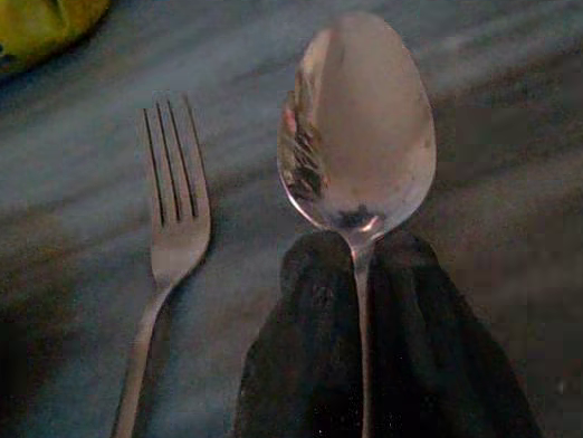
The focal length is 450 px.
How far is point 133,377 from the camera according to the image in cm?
11.4

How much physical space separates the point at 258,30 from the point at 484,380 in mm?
189

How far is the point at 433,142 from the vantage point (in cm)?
11.6

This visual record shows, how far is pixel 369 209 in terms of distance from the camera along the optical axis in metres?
0.110

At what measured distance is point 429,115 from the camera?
11.8cm

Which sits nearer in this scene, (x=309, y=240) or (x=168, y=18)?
(x=309, y=240)

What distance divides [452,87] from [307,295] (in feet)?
0.308

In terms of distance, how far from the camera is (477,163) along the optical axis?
11.4 centimetres

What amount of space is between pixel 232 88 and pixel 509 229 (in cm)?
12.3

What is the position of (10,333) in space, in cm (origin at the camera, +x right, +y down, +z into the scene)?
(-8.6, 3.5, 14.2)

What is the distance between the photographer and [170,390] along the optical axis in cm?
10.8

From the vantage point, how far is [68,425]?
0.371ft

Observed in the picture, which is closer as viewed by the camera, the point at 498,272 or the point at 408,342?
the point at 408,342

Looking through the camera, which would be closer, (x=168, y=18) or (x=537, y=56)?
(x=537, y=56)

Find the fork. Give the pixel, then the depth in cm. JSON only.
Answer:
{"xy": [173, 211], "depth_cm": 14.7}

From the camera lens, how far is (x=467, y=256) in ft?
0.326

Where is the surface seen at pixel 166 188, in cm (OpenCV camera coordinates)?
(-4.2, -1.1, 15.7)

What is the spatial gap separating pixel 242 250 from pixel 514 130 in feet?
0.260
